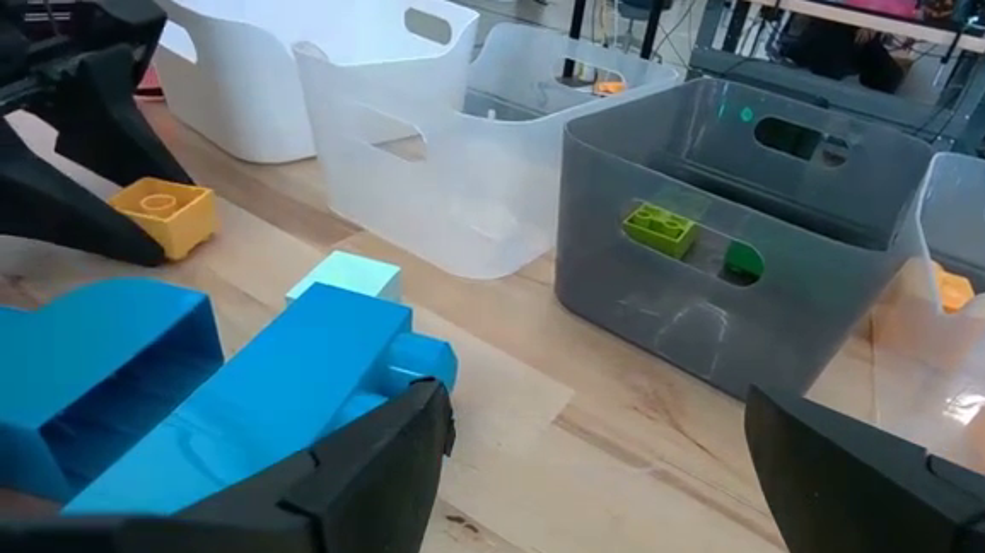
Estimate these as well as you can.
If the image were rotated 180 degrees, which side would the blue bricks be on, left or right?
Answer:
Right
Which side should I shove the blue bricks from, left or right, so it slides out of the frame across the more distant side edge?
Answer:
Left
